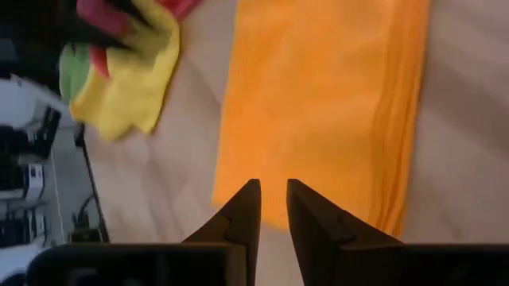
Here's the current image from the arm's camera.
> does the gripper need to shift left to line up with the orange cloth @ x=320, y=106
No.
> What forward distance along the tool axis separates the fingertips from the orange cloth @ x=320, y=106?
Looks like 9.2 cm.
